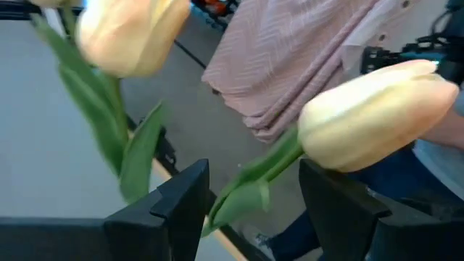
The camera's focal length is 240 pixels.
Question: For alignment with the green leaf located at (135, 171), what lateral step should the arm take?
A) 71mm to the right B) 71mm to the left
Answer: B

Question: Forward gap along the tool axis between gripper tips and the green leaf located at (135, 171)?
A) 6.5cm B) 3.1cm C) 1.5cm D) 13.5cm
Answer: B

